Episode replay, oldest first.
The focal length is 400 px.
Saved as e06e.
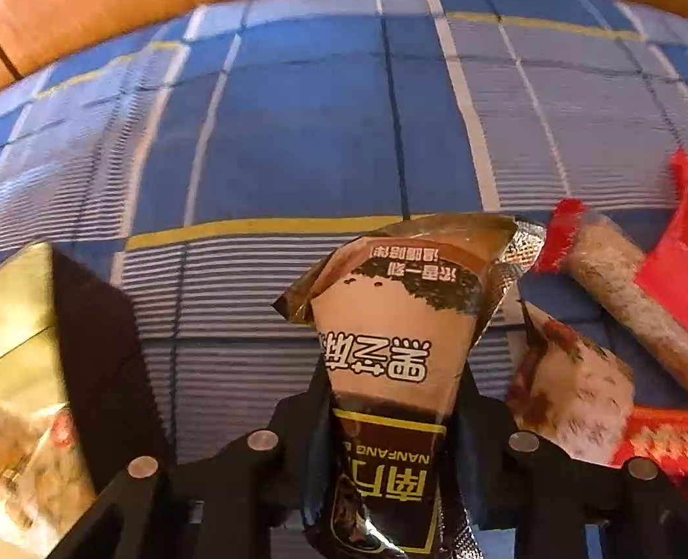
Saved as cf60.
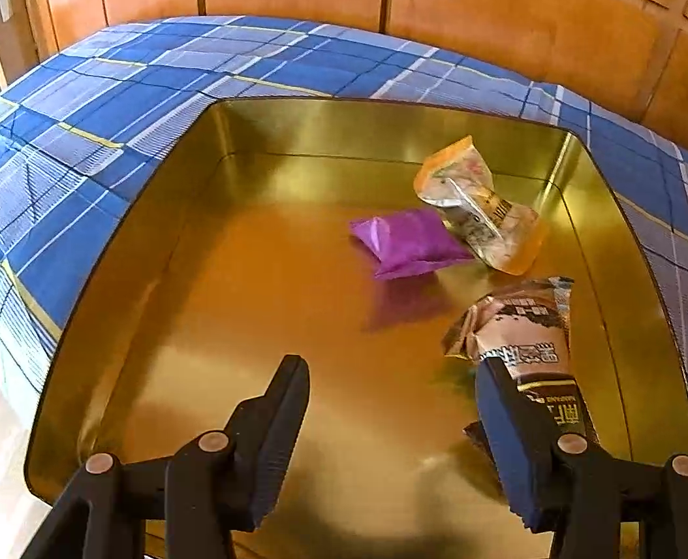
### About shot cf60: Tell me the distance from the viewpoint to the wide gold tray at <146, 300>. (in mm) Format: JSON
{"answer_mm": 214}

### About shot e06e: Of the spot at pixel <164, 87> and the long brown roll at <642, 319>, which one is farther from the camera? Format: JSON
{"answer": "spot at pixel <164, 87>"}

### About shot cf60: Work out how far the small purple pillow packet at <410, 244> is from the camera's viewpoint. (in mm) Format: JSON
{"answer_mm": 200}

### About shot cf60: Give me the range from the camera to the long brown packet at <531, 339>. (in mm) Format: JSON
{"answer_mm": 165}

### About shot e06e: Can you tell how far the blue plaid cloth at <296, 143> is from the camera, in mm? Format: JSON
{"answer_mm": 180}

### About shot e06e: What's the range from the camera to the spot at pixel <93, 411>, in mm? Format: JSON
{"answer_mm": 97}

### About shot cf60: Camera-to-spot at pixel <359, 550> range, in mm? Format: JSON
{"answer_mm": 142}

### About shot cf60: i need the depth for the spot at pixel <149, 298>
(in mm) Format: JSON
{"answer_mm": 217}

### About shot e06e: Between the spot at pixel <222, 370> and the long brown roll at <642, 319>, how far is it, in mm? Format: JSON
{"answer_mm": 158}

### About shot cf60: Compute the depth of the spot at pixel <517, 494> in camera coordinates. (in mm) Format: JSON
{"answer_mm": 69}

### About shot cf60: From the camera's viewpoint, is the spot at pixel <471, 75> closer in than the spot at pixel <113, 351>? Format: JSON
{"answer": false}

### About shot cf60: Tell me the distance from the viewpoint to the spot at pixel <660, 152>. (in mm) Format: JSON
{"answer_mm": 339}

